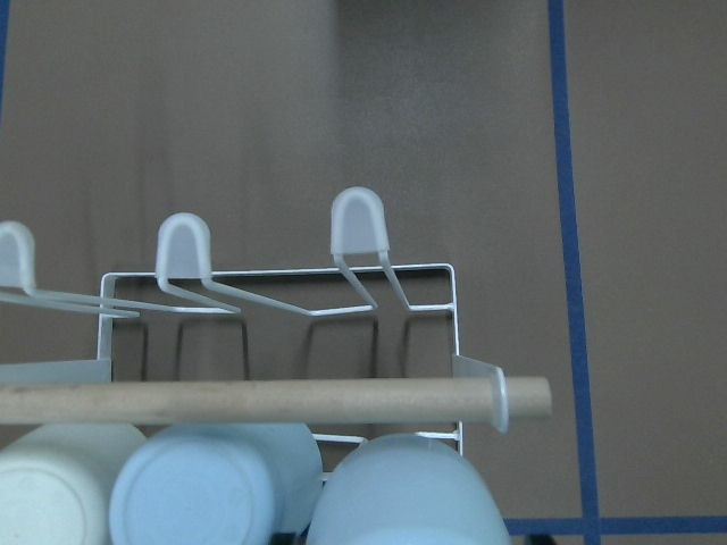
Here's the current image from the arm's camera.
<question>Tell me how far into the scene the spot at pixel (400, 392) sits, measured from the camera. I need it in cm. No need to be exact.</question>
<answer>I'd estimate 16 cm.</answer>
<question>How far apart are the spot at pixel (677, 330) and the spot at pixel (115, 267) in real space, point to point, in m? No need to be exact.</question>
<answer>Roughly 0.36 m in a straight line.</answer>
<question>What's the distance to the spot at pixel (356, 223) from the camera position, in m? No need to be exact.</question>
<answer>0.19 m.</answer>
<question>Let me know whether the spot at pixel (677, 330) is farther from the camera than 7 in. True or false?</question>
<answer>True.</answer>
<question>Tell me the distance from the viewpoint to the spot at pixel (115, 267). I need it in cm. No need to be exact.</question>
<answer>About 35 cm.</answer>
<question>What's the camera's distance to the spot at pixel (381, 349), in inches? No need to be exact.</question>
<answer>Its depth is about 13 in.</answer>
